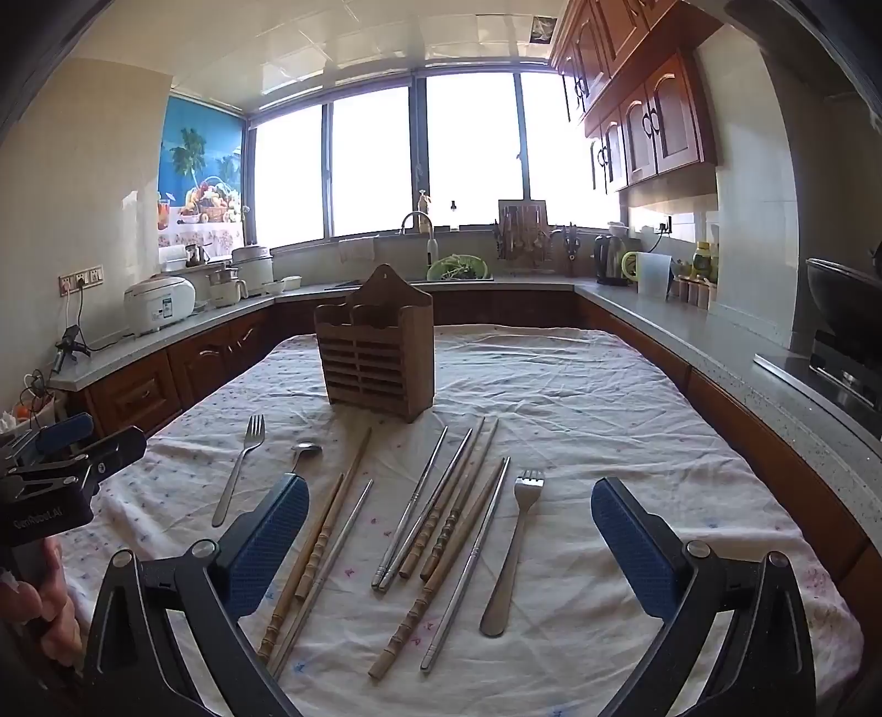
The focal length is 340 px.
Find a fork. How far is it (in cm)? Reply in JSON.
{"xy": [255, 434], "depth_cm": 37.7}
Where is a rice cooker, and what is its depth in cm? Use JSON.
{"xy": [160, 304], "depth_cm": 98.8}
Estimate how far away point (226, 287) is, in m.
1.395
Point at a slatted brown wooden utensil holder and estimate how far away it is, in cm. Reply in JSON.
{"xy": [375, 340], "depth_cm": 38.9}
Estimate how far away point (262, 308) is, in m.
1.424
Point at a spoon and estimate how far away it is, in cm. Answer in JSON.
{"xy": [304, 449], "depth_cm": 34.1}
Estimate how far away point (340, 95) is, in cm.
166.2
